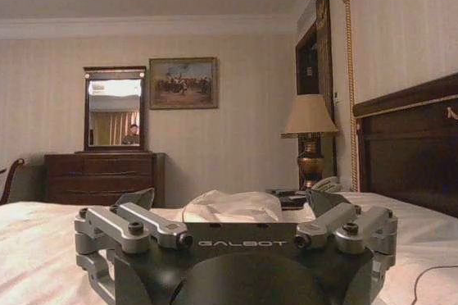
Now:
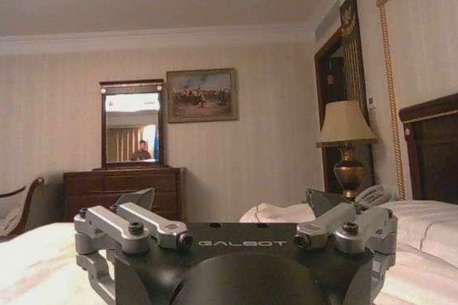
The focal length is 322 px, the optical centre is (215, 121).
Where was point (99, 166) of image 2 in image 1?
[81, 149]
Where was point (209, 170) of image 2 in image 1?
[187, 156]
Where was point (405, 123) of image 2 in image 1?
[357, 118]
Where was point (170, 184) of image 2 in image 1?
[148, 169]
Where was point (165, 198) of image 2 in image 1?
[143, 182]
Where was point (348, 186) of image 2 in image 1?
[309, 177]
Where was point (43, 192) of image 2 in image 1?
[24, 172]
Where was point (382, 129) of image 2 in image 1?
[343, 123]
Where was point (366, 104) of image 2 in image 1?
[332, 98]
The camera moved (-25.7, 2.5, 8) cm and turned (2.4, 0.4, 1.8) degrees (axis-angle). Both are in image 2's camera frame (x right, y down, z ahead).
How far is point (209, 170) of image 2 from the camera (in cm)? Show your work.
In image 1: (187, 156)
Lens distortion: small
Corrected for the turn = (187, 156) rotated by (-2.4, -0.4, -1.8) degrees = (186, 171)
Shift in x = 186 - 209 = -23 px
Pixels from centre = 186 - 215 = -29 px
Depth = (focal length * move right - pixels from centre * move ahead) / shift = (322 * (-25.7) - (-29) * 8) / (-23) = (-8275.4 - (-232)) / (-23) = -8043.4 / (-23) = 349.7 cm
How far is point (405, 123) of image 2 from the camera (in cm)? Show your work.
In image 1: (357, 118)
Lens distortion: small
Corrected for the turn = (357, 118) rotated by (-2.4, -0.4, -1.8) degrees = (354, 127)
Shift in x = 354 - 405 = -51 px
Pixels from centre = 354 - 215 = 139 px
Depth = (focal length * move right - pixels from centre * move ahead) / shift = (322 * (-25.7) - 139 * 8) / (-51) = (-8275.4 - 1112) / (-51) = -9387.4 / (-51) = 184.1 cm
